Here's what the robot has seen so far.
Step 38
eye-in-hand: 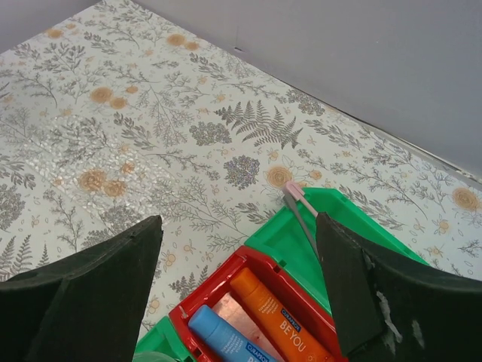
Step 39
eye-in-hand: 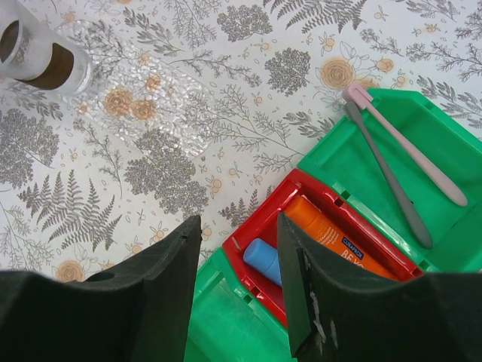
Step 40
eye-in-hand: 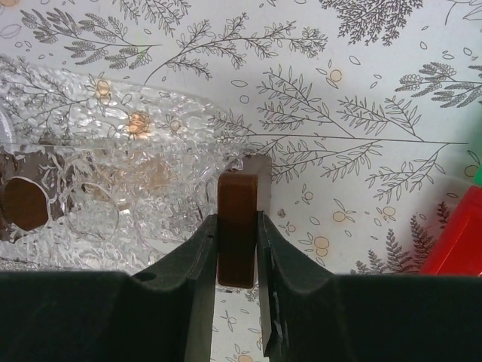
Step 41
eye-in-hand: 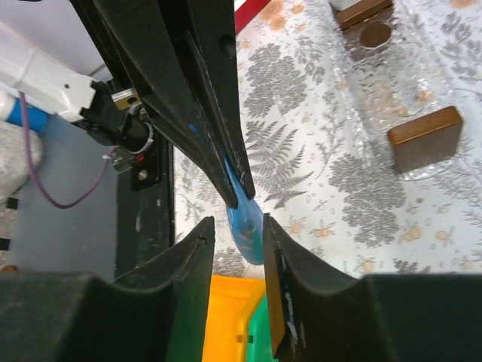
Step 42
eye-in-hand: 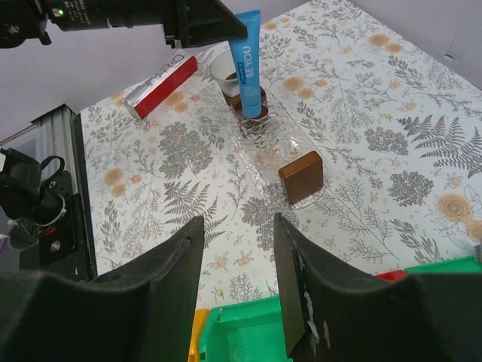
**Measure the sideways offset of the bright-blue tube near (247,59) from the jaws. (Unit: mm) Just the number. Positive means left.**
-8

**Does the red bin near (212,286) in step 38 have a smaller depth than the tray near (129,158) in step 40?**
no

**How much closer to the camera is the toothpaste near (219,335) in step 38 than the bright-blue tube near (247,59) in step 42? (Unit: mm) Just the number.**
81

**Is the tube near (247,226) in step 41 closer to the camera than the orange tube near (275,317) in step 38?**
yes

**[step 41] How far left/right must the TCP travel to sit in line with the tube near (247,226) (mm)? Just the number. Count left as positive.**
-5

